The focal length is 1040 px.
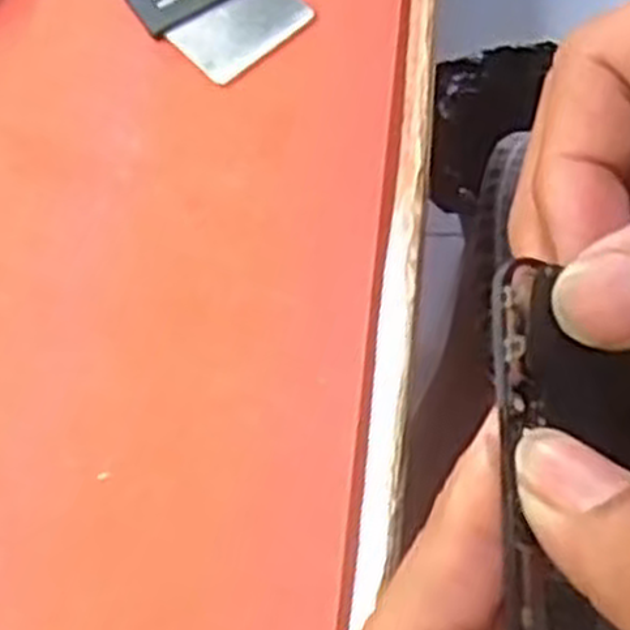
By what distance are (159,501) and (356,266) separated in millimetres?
73

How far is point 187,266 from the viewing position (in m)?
0.266

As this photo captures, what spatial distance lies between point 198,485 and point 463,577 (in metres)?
0.100

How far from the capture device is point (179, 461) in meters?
0.243

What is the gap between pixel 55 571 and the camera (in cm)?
23.6

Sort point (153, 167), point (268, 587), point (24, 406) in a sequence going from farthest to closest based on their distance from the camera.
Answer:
point (153, 167) → point (24, 406) → point (268, 587)

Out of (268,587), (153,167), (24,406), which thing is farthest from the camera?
(153,167)

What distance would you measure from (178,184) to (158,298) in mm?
34

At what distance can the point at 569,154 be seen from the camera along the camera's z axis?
0.593 ft

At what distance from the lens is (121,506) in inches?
9.46

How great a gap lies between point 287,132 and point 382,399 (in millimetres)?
79

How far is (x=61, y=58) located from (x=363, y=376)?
5.10 inches

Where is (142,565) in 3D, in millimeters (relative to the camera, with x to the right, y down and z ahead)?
(-37, 55, 234)

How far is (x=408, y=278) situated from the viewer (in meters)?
0.265

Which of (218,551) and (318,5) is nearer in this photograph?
(218,551)

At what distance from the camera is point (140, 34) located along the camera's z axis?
0.971 feet

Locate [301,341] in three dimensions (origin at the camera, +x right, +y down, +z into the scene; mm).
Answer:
(-3, 6, 252)

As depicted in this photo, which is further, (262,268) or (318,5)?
(318,5)

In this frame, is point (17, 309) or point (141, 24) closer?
point (17, 309)

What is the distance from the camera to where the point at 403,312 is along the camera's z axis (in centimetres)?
26.0

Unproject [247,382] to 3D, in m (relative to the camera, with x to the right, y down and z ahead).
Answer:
(-0.016, 0.016, 0.248)

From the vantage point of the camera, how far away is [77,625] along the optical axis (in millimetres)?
230

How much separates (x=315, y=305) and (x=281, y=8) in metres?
0.094
